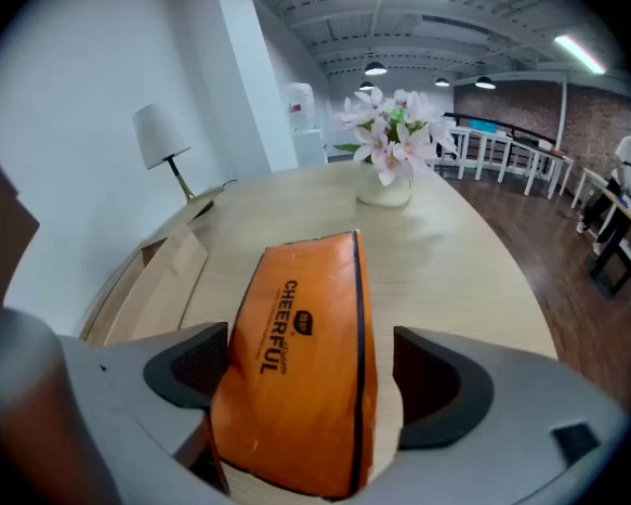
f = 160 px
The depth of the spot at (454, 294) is 5.7 in.
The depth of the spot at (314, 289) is 4.1 in.
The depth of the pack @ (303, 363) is 2.7 in.
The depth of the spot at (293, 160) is 51.9 in.
